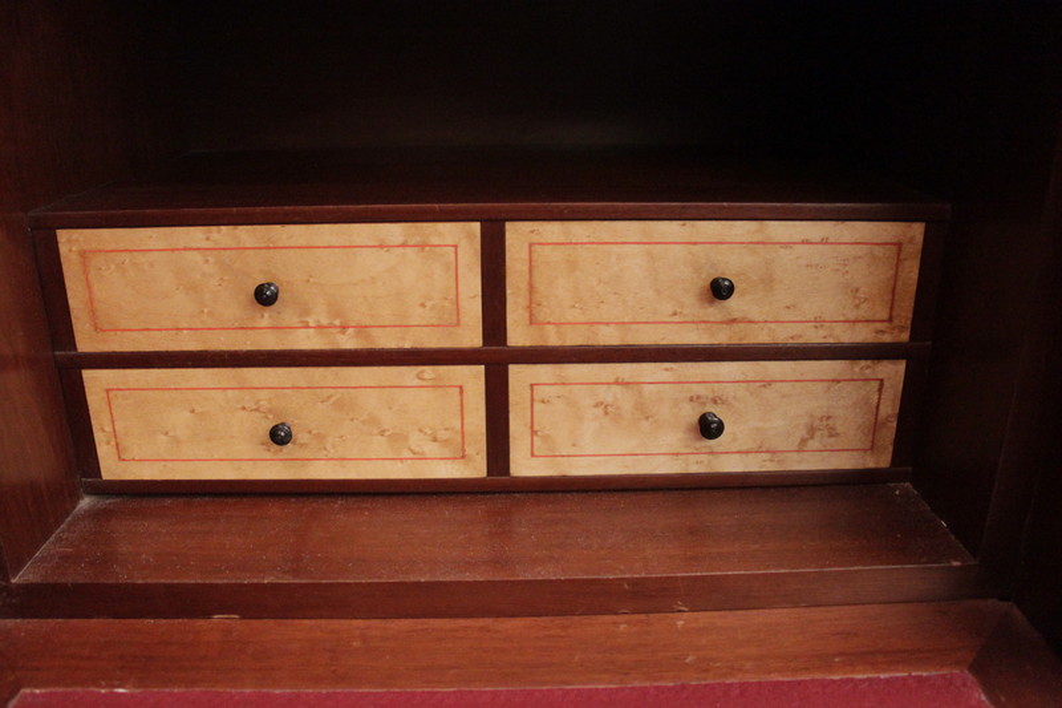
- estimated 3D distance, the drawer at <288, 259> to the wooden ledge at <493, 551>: 23.9 centimetres
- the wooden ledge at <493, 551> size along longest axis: 61.8 centimetres
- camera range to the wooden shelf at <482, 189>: 81.0 centimetres
